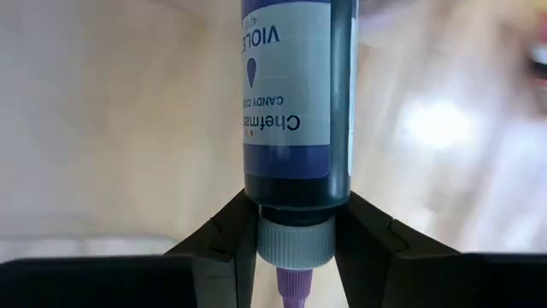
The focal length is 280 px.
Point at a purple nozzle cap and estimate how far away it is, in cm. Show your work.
Location: (293, 279)
Opposite edges: (278, 287), (310, 287)
Apparent span = 310 - 278 = 32 px
True span ≈ 1.0 cm
Depth = focal length · true span / apparent span = 280 · 1.0 / 32 = 8.8 cm
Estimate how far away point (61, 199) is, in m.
0.141
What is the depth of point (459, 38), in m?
0.196
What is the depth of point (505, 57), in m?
0.217
